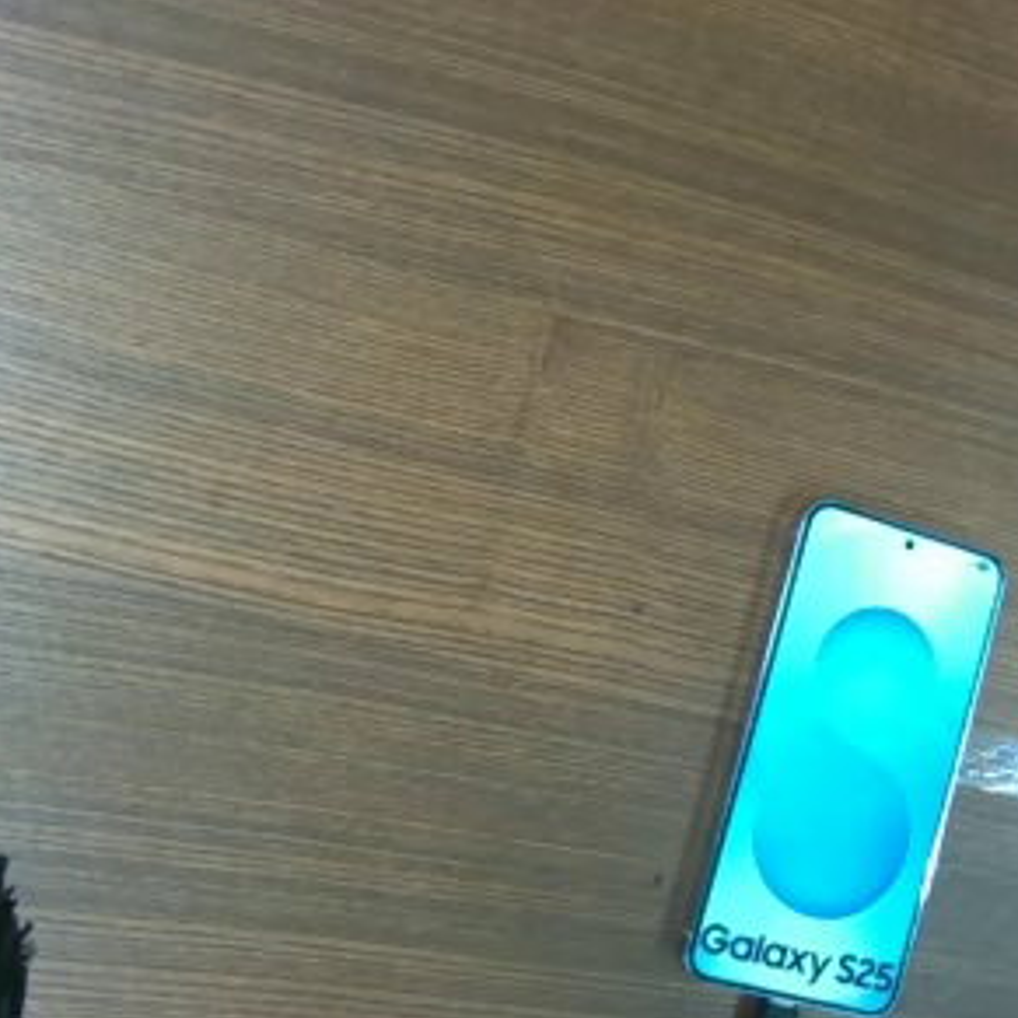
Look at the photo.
Estimate the physical length of the phone at (893, 592) from the picture. [cm] Answer in JSON.
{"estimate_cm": 14.6}
how far away is the phone at (893, 592) from the camera in this shot
[cm] Answer in JSON.
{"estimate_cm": 34.5}
